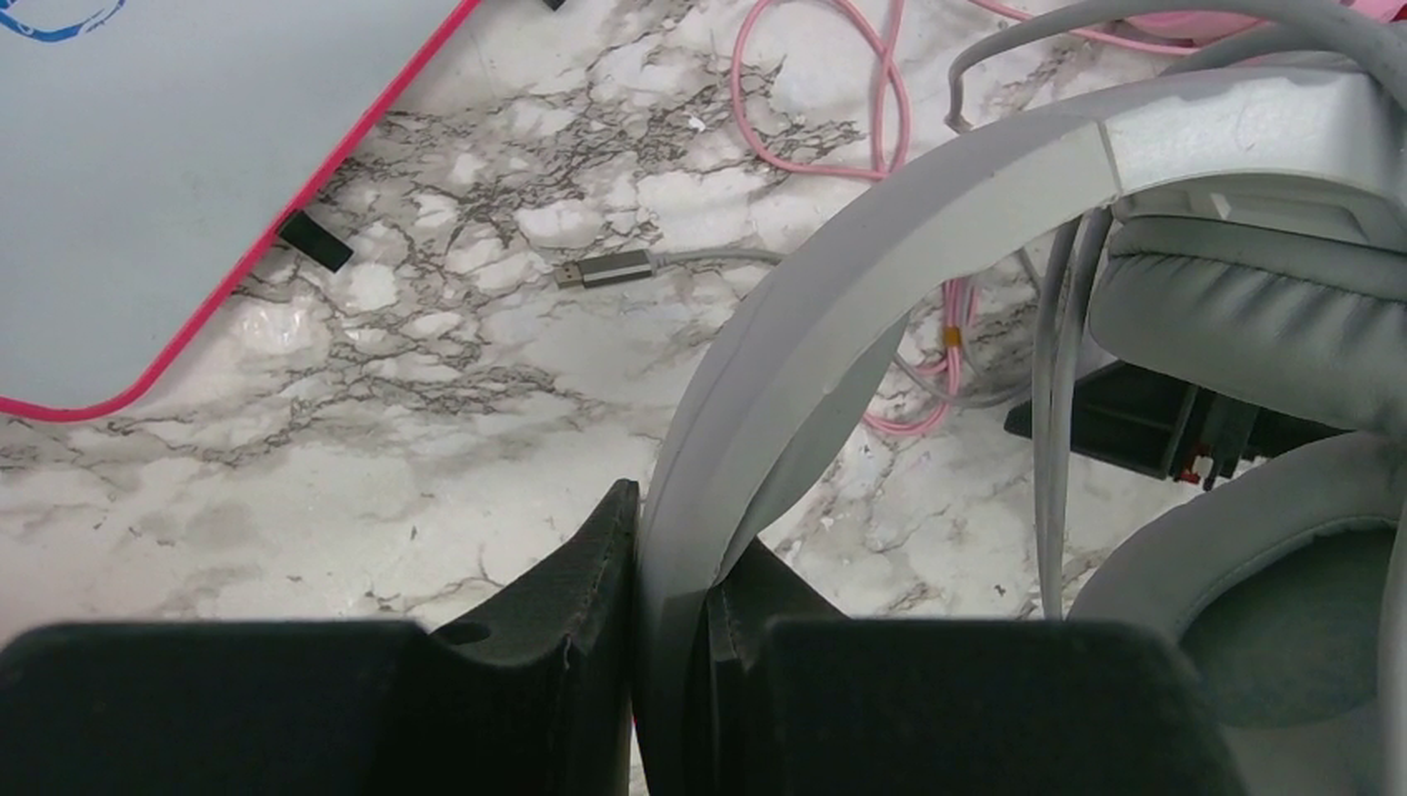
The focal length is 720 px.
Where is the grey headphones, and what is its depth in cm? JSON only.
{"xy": [1238, 165], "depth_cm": 8.4}
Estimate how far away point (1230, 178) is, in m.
0.09
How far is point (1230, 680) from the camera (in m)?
0.13
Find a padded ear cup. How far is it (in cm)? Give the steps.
Location: (1253, 310)
Edge pixels: (1243, 400), (1275, 231)
Size in the image = √((1275 − 1243)² + (400 − 231)²) = 172 px
True size ≈ 2.6 cm
Distance from the camera = focal length × true size / size in the image = 720 × 2.6 / 172 = 10.9 cm
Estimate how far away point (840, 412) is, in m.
0.10
